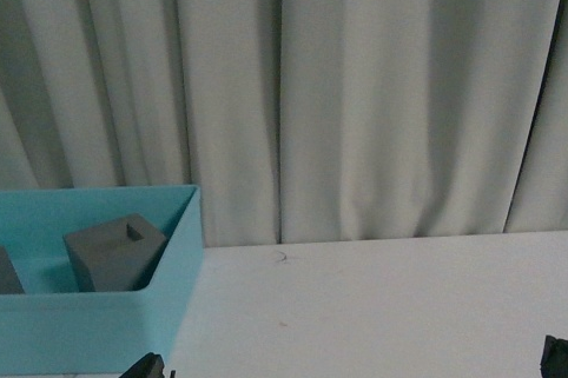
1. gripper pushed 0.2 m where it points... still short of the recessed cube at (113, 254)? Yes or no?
Yes.
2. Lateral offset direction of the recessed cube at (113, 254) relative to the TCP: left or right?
Left.
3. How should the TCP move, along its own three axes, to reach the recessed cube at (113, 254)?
0.201 m to the left, then 0.179 m down, then 0.346 m forward.
